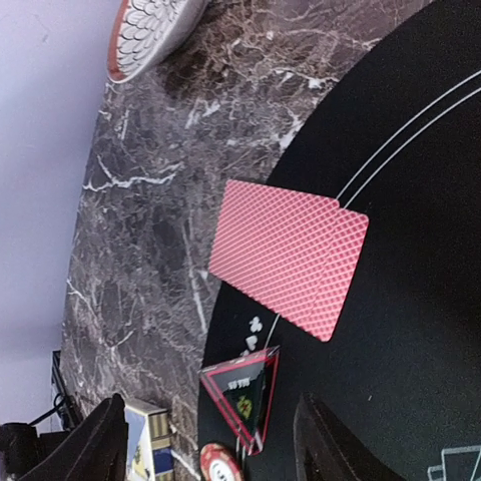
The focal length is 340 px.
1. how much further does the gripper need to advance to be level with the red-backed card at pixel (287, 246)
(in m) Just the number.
0.099
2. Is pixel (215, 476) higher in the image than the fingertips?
no
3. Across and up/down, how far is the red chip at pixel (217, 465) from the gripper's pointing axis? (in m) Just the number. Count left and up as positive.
[-0.005, -0.135]
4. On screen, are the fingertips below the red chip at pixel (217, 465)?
no
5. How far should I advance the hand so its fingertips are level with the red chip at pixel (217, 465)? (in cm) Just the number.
5.2
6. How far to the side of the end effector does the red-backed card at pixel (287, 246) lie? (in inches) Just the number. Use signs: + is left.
-1.6
